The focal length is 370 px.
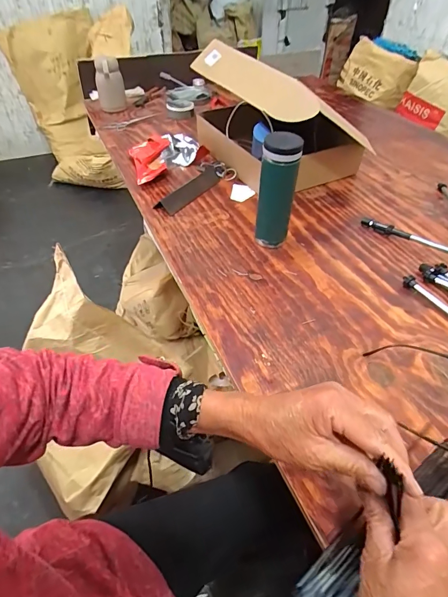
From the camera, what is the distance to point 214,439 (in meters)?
1.021

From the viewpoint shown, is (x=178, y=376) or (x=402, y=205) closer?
(x=178, y=376)

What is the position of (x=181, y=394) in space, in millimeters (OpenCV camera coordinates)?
(-38, 88, 336)

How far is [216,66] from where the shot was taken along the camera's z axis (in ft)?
2.714

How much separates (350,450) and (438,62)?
2.155 meters

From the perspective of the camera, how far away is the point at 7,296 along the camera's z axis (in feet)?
6.585

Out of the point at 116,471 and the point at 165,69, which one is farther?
the point at 165,69

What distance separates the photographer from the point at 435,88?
71.02 inches

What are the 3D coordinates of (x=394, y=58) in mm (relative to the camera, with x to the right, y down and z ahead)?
(944, -1327, 2037)

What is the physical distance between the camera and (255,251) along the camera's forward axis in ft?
2.213

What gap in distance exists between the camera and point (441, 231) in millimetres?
752

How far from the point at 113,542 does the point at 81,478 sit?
1.141 feet

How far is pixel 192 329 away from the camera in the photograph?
1003 mm

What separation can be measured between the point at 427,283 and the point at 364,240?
0.495ft

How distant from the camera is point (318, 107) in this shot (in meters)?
0.645

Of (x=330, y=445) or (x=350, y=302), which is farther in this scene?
(x=350, y=302)

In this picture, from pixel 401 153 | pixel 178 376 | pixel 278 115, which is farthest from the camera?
pixel 401 153

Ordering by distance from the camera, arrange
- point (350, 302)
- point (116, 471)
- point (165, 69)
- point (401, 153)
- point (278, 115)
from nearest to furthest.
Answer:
point (350, 302) → point (278, 115) → point (116, 471) → point (401, 153) → point (165, 69)

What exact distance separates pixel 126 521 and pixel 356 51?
2.629 meters

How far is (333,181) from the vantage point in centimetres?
87.3

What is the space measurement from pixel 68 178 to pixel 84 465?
2.322m

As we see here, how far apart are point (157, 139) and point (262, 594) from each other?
1151mm

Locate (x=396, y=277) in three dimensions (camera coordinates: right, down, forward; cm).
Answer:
(29.6, -3.5, 63.2)
